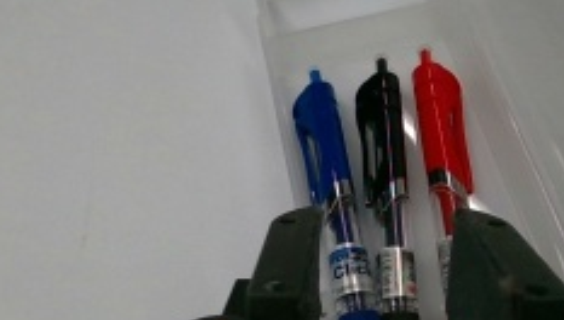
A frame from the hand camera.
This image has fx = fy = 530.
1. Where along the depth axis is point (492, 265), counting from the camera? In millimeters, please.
76 mm
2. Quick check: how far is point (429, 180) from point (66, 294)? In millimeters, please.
123 mm
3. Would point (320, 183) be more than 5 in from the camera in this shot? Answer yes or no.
yes
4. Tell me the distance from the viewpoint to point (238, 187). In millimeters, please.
185 mm
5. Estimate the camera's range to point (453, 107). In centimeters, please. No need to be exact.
18 cm
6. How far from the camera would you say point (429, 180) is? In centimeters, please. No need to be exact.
17 cm
